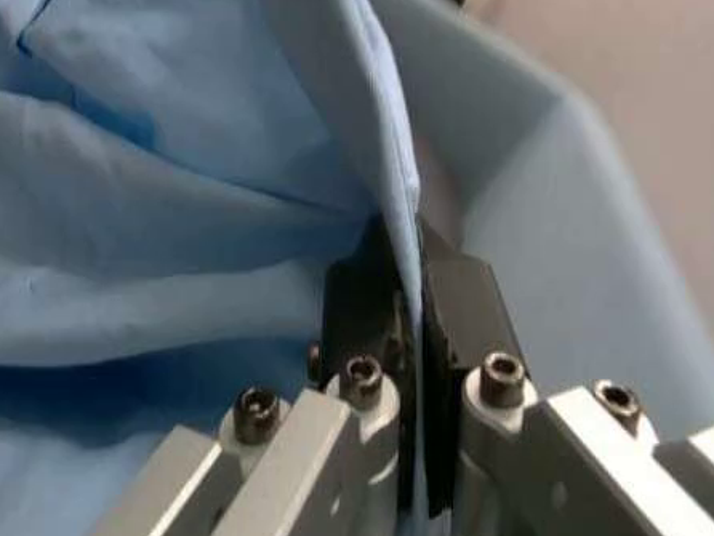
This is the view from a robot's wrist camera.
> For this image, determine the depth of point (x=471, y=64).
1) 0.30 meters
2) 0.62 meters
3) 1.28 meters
3
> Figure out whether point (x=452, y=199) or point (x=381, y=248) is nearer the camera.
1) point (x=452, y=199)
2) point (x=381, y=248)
2
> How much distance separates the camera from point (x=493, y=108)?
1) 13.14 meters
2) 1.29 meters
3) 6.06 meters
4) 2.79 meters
2
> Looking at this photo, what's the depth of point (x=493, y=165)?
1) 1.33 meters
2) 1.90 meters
1
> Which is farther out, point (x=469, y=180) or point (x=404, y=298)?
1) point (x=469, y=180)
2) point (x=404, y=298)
1
